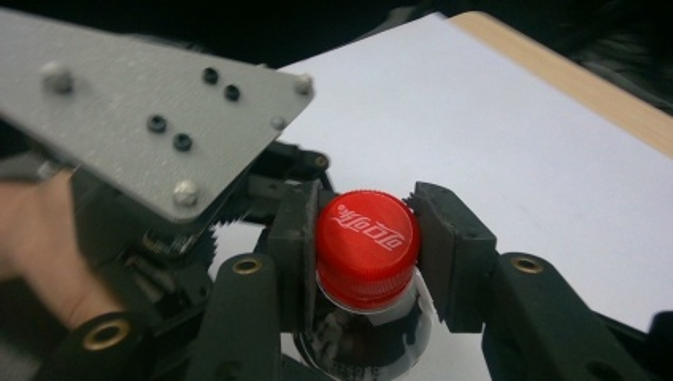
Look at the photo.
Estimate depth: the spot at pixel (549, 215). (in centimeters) I'd say 32.7 centimetres.
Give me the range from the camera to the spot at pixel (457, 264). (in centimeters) Approximately 7.7 centimetres.
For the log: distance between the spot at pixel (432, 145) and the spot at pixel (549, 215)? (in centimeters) roughly 13.5 centimetres
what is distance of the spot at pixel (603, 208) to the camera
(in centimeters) 32.8 centimetres.
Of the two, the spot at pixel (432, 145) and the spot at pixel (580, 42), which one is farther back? The spot at pixel (580, 42), I'd say.
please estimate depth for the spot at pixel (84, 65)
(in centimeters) It's about 8.4 centimetres away.
